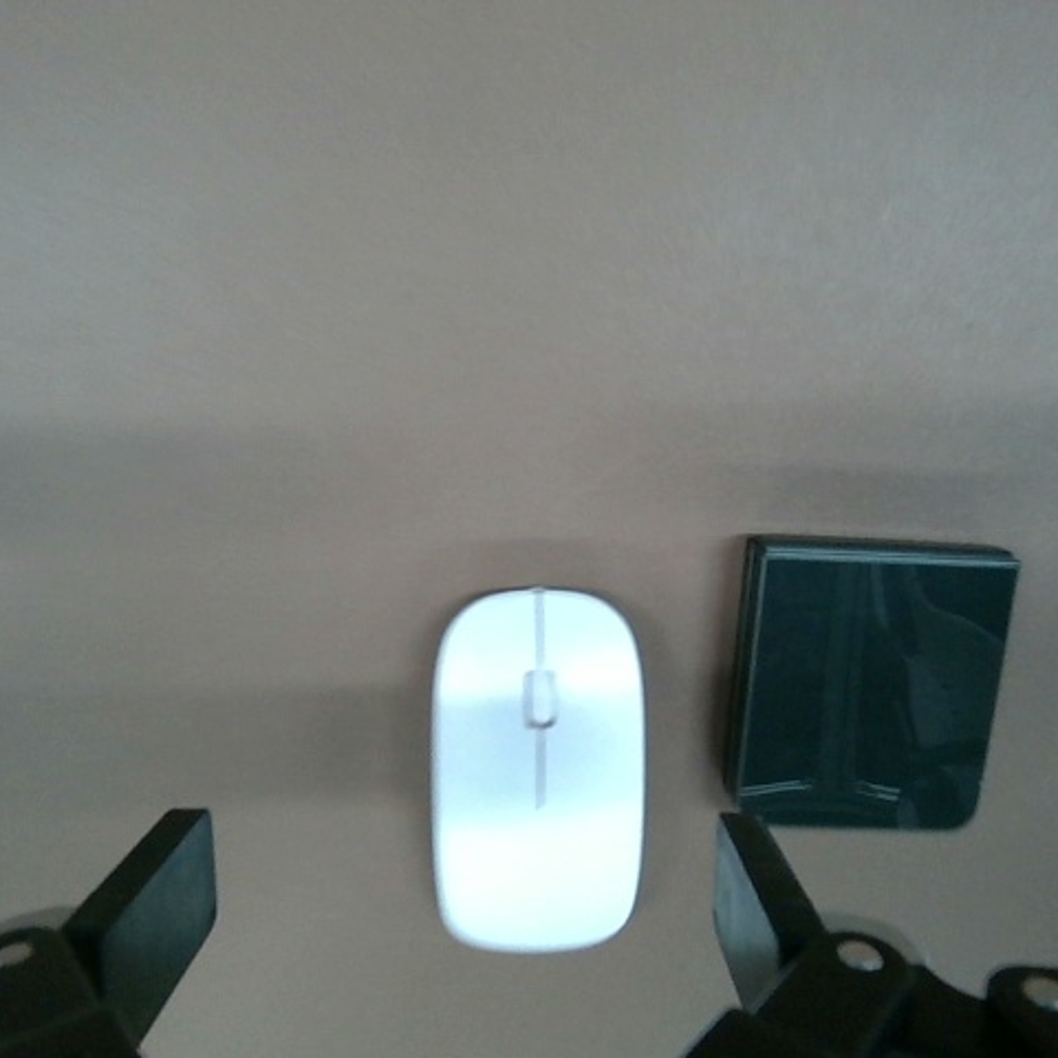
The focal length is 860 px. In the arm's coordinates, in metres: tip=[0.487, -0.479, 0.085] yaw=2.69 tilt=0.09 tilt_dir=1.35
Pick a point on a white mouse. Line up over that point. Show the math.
White mouse: at (538, 765)
Where the gripper would land: (474, 732)
Gap right in the picture ≈ 0.017 m
Gap up in the picture ≈ -0.010 m
Picture right, in the arm's axes = (cos(yaw), sin(yaw)) = (cos(2.69), sin(2.69)) = (-0.900, 0.436)
Picture up, in the arm's axes = (-sin(yaw), cos(yaw)) = (-0.436, -0.900)
Move = gap right * picture right + gap up * picture up = 0.017 * (-0.900, 0.436) + (-0.010) * (-0.436, -0.900) = (-0.011, 0.016) m
New position = tip + move = (0.487, -0.479) + (-0.011, 0.016) = (0.476, -0.463) m
Distance to move = sqrt((-0.011)^2 + 0.016^2) = 0.019 m
Lined up before the move (within 0.02 m)? 0.019 < 0.02, so yes
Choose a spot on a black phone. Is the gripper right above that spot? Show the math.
Black phone: at (873, 682)
Where the gripper would land: (474, 732)
Gap right in the picture ≈ 0.109 m
Gap up in the picture ≈ 0.009 m
Picture right, in the arm's axes = (cos(yaw), sin(yaw)) = (cos(2.69), sin(2.69)) = (-0.900, 0.436)
Picture up, in the arm's axes = (-sin(yaw), cos(yaw)) = (-0.436, -0.900)
Move = gap right * picture right + gap up * picture up = 0.109 * (-0.900, 0.436) + 0.009 * (-0.436, -0.900) = (-0.102, 0.039) m
New position = tip + move = (0.487, -0.479) + (-0.102, 0.039) = (0.385, -0.440) m
Distance to move = sqrt((-0.102)^2 + 0.039^2) = 0.109 m
Lined up (within 0.02 m)? 0.109 >= 0.02, so no
